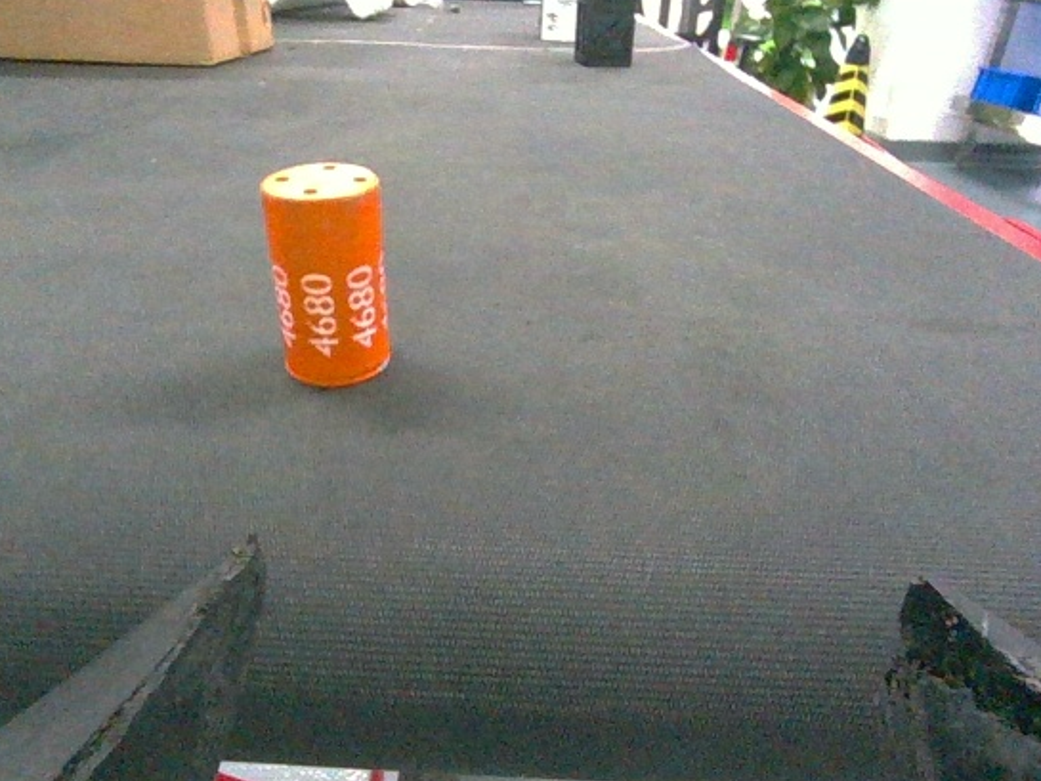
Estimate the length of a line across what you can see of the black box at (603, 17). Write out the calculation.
Physical span ≈ 8.6 cm
Edge pixels: (577, 17), (635, 17)
Span in the image = 635 - 577 = 58 px
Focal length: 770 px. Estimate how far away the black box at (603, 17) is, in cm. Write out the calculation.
Distance from the camera = focal length * physical span / span in the image = 770 * 8.6 / 58 = 114.2 cm
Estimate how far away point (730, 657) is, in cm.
23.1
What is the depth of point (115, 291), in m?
0.402
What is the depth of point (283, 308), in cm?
30.7
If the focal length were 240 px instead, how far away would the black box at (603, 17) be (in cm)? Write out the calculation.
Distance from the camera = focal length * physical span / span in the image = 240 * 8.6 / 58 = 35.6 cm
